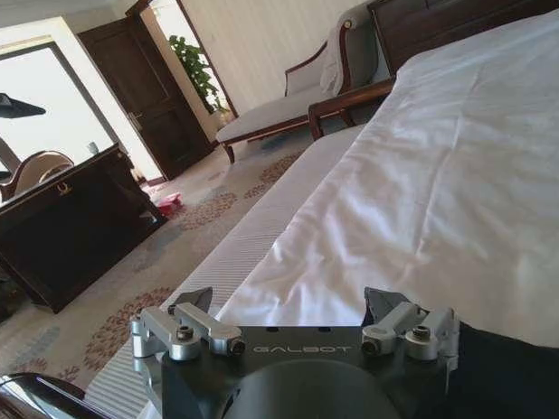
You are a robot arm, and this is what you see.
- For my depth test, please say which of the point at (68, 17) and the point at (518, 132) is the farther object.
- The point at (68, 17).
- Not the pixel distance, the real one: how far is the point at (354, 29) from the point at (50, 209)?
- 2.64 m.
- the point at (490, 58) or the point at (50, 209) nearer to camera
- The point at (490, 58).
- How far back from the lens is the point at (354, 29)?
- 2.70 m.
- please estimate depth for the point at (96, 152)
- 2.83 m.
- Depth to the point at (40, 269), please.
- 2.48 m.
